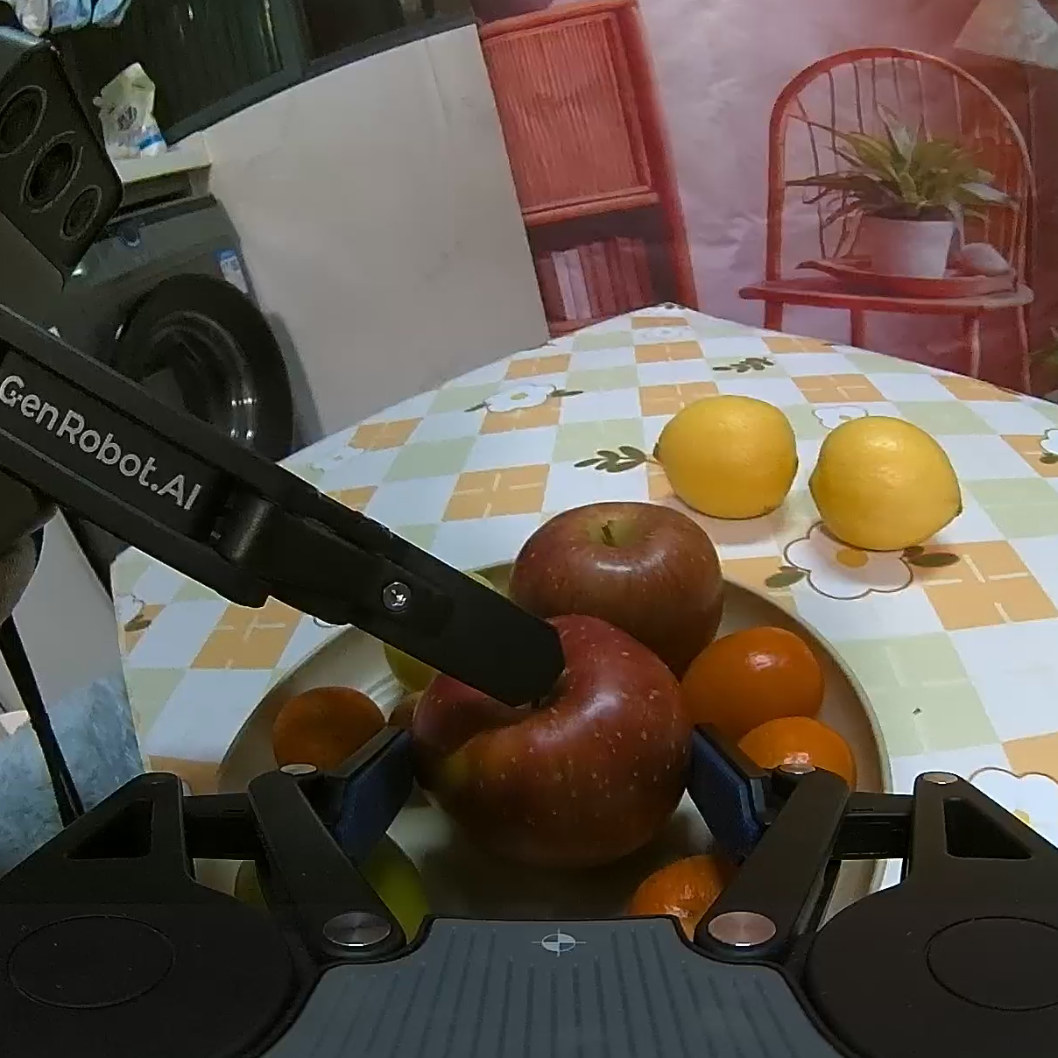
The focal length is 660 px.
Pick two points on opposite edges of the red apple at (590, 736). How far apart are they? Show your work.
Physical size ≈ 5.4 cm
Edges: (445, 810), (680, 691)
Size in the image = √((680 - 445)² + (810 - 691)²) = 263 px
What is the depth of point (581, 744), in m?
0.12
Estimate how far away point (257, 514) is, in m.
0.08
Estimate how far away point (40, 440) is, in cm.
6.4
